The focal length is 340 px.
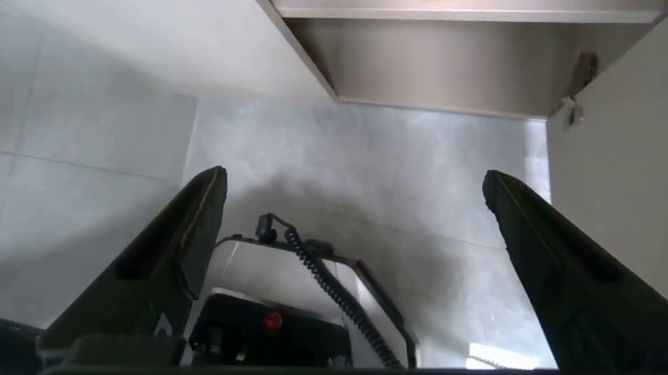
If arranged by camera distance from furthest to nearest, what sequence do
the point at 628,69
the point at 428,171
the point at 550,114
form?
the point at 428,171 > the point at 550,114 > the point at 628,69

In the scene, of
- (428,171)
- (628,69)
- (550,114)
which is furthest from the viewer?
(428,171)

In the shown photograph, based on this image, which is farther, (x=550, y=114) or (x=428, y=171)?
(x=428, y=171)

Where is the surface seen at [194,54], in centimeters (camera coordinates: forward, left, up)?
(55.5, 22.6, 21.6)

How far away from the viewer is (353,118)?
827 millimetres

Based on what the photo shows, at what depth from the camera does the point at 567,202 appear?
19.98 inches

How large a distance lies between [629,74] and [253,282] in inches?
22.96

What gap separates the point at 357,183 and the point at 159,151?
49.0cm

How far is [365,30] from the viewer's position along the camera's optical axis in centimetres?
70.3

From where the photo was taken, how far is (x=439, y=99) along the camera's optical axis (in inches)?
25.97

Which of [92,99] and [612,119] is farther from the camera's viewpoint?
[92,99]

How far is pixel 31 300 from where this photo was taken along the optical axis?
61.5 centimetres

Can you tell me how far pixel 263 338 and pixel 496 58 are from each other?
0.650 m

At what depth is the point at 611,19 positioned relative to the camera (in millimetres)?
329

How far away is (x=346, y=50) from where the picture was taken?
27.94 inches

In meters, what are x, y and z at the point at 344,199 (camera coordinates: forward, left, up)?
(0.811, -0.029, -0.030)

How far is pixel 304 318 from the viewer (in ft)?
1.825

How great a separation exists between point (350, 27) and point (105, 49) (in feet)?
1.510

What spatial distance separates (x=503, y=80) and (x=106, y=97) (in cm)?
77.5

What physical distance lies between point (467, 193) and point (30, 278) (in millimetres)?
862

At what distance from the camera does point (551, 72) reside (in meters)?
0.608

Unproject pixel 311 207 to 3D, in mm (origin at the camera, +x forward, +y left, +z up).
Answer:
(831, 52, -51)

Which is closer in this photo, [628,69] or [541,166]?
[628,69]
